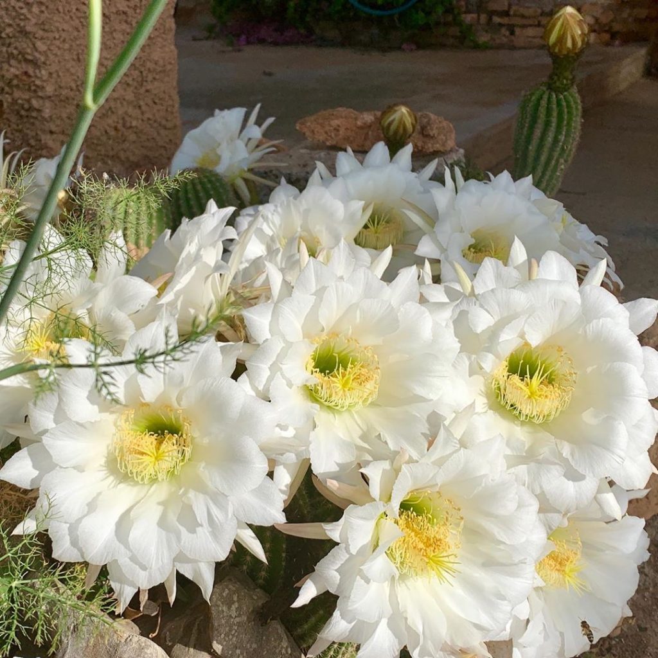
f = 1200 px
The distance from the camera to the large white bloom at (352,361) is 81.1 cm.
The range from the camera to the rough rock at (371,131) is 182.4 cm.
A straight line from the yellow stamen cluster at (427,538) to the spot at (44,99) would be 105.5 cm long.
In this image, the depth of the yellow stamen cluster at (427,538) is roughly 78.0 cm.
The distance from the camera to the flower center at (535,382) is 81.8 cm.
Of the spot at (502,229) and the spot at (450,462), the camera is farther from the spot at (502,229).
The distance from the camera to the pointed white petal tip at (303,529) is 79.6 cm.
